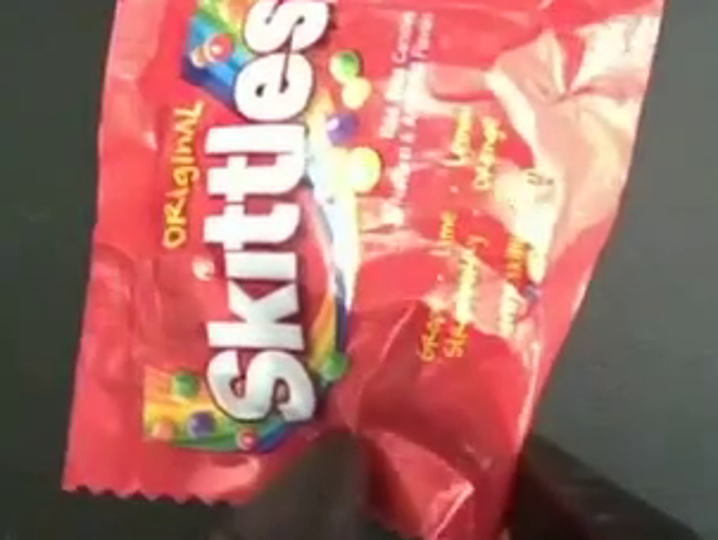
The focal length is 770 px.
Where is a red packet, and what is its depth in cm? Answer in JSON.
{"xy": [379, 67], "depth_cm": 9.7}
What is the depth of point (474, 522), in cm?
9.9
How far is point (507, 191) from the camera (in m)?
0.096
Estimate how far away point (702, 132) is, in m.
0.105
